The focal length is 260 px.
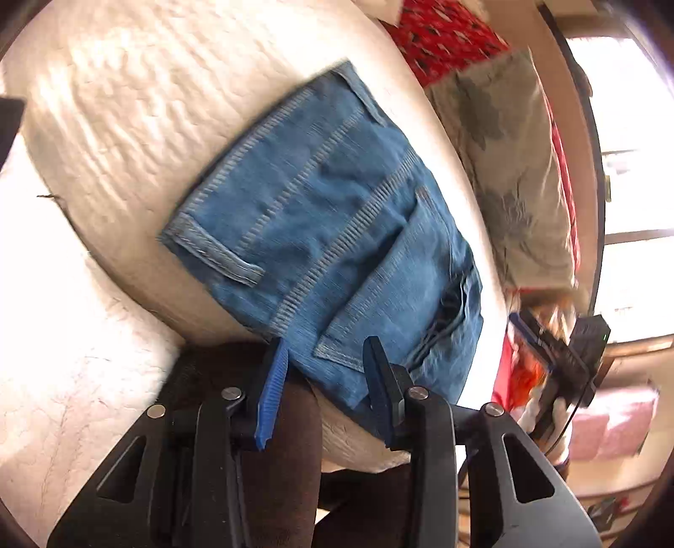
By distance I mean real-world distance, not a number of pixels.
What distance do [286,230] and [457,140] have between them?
498mm

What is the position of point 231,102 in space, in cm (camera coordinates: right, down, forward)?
(-5.0, -9.3, 10.8)

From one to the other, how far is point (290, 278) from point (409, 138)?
246mm

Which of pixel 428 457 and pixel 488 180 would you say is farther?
pixel 488 180

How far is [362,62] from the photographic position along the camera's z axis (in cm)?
21.6

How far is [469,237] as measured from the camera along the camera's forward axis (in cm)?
39.5

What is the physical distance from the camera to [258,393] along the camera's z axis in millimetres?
73

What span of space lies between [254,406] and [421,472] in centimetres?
4.9

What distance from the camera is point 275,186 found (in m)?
0.11

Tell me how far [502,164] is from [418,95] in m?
0.23

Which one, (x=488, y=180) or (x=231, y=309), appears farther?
(x=488, y=180)

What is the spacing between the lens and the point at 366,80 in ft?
0.70

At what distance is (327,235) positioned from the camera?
0.396 ft

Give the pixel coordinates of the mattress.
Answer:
(105,106)

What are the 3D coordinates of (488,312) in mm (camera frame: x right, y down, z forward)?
(353, 76, 480)

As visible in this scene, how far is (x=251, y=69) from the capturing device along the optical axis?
0.12 metres

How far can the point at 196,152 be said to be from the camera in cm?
9.8

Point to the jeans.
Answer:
[337, 236]

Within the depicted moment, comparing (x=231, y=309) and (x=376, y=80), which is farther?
(x=376, y=80)
